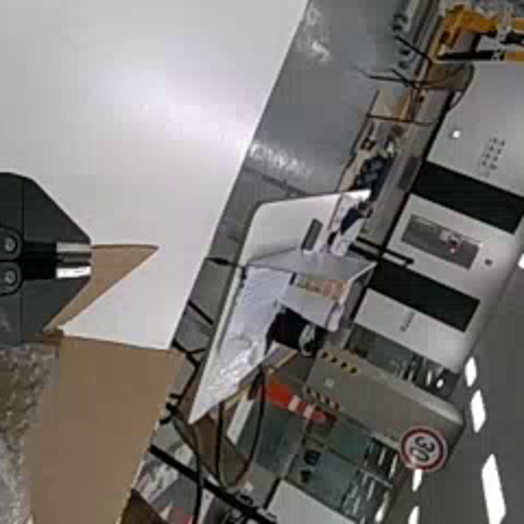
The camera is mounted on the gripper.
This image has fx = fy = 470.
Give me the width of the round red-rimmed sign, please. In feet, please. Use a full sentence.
The width across the round red-rimmed sign works out to 1.4 feet.
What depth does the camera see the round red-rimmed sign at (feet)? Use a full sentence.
In camera coordinates, the round red-rimmed sign has a depth of 15.2 feet.
